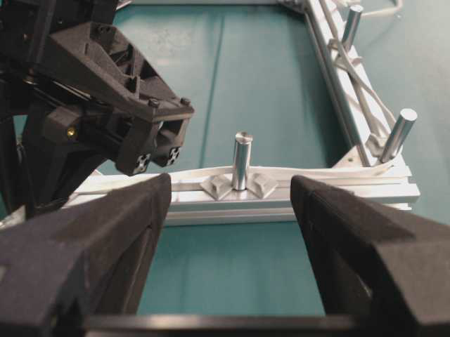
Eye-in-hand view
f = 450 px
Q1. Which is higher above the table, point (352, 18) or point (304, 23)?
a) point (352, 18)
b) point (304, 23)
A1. a

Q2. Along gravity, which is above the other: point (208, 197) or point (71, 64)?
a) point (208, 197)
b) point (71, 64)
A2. b

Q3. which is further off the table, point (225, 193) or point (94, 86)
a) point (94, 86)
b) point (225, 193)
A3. a

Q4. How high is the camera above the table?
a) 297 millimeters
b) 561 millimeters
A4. a

